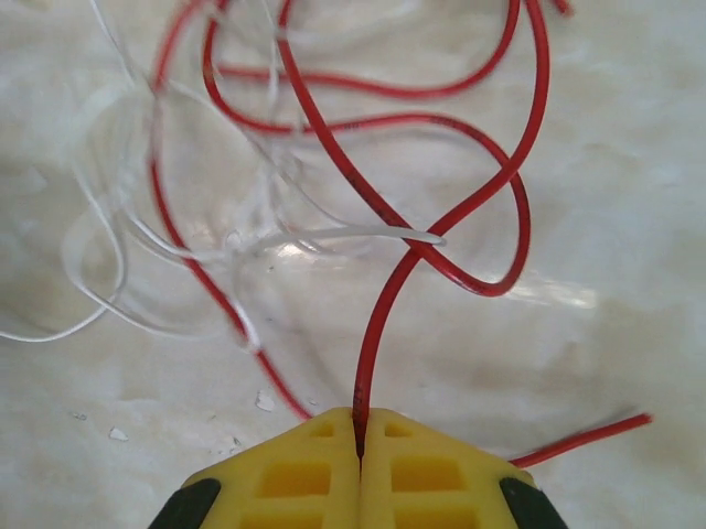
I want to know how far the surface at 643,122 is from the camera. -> 135 millimetres.
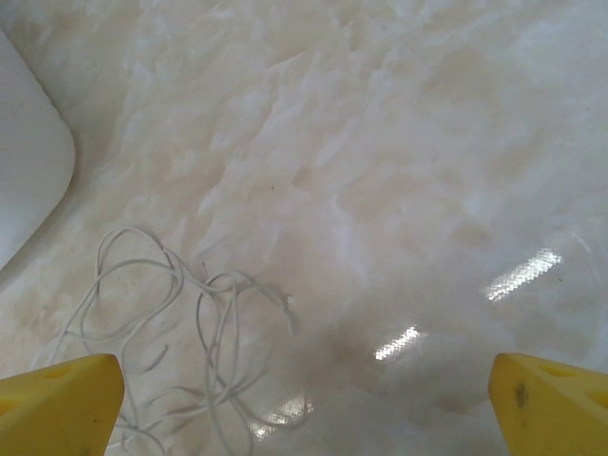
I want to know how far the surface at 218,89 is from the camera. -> 211 millimetres.
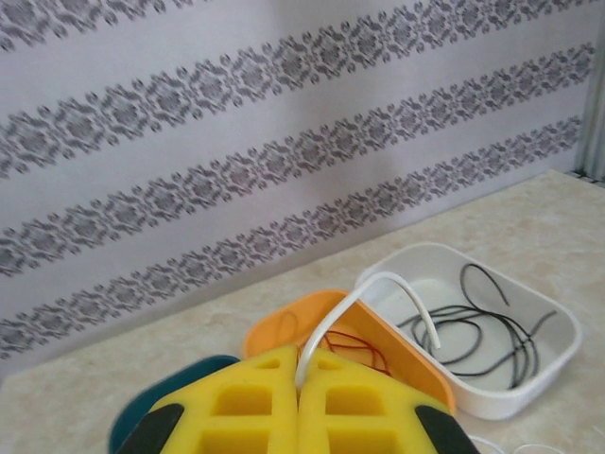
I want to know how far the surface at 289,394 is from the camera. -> 68 millimetres.
